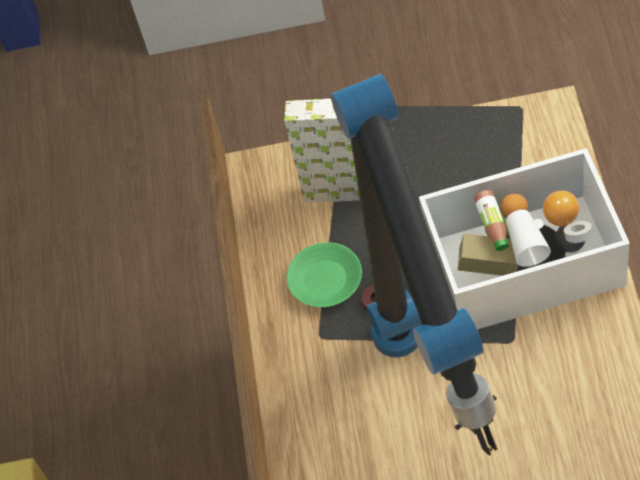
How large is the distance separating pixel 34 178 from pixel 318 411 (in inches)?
74.48

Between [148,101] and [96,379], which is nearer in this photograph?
[96,379]

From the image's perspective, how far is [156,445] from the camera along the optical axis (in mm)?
4321

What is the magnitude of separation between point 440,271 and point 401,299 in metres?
0.631

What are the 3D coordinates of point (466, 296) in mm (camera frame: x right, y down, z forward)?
(306, 118, 3254)

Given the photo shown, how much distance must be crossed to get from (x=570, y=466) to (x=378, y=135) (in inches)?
37.60

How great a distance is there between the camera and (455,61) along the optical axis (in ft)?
16.157

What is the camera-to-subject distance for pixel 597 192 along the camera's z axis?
336.5 centimetres

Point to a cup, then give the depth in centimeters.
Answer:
[526, 239], 328.2 centimeters

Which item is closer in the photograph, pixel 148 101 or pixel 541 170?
pixel 541 170

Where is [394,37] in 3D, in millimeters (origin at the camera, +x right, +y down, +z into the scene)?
(240, -651, 5012)

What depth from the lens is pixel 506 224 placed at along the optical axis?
3408 millimetres

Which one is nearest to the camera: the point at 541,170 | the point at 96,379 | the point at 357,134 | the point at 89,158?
the point at 357,134

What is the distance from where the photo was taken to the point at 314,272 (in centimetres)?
350.7

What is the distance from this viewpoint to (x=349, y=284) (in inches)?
136.64

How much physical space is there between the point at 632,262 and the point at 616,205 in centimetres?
20.1

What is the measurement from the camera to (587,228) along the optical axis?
10.916 ft

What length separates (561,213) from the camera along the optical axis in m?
3.331
